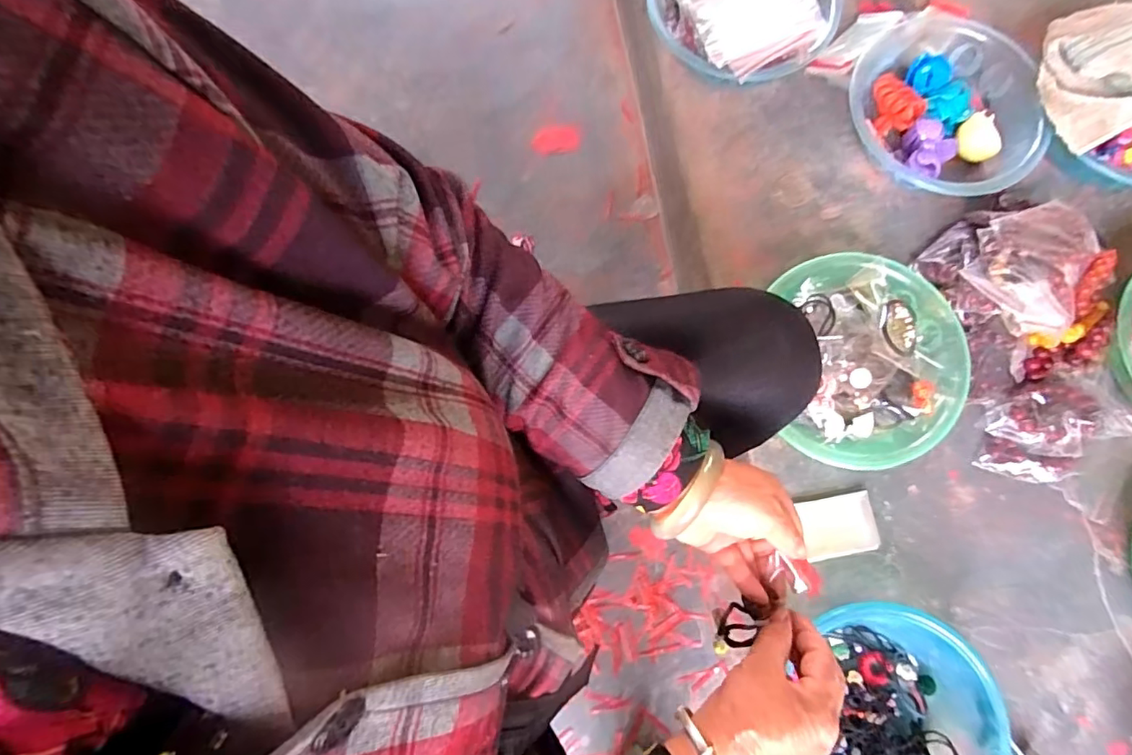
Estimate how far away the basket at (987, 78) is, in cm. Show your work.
Opposite edges: (848, 105), (1042, 107)
Real span ≈ 24.4 cm
Span in pixels = √((1042 − 848)² + (107 − 105)²) = 194 px
Focal length ≈ 560 px
Depth = focal length × real span ÷ span in pixels = 560 × 24.4 ÷ 194 = 70.4 cm
